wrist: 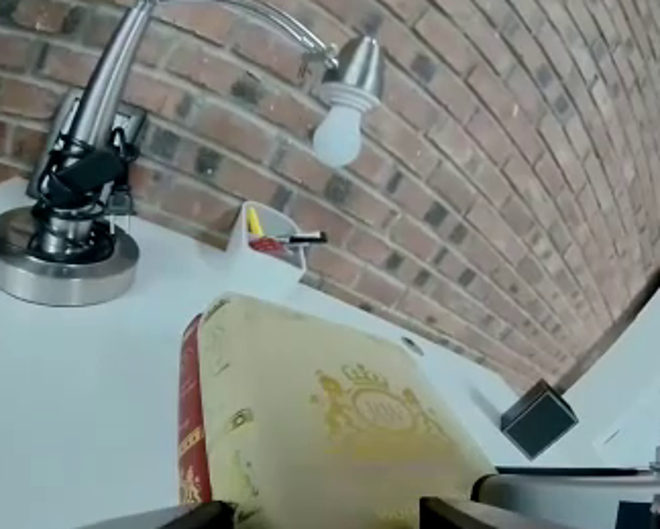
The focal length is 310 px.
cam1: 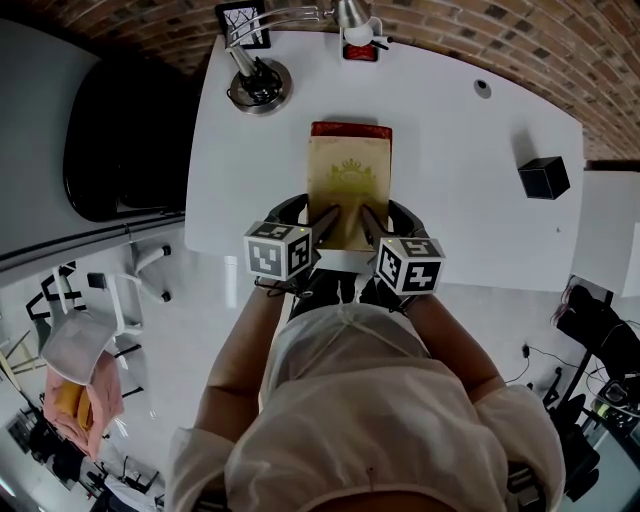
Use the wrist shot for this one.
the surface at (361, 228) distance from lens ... 54 centimetres
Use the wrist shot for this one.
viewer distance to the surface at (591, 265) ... 79 centimetres
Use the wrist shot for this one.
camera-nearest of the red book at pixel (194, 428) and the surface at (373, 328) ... the red book at pixel (194, 428)
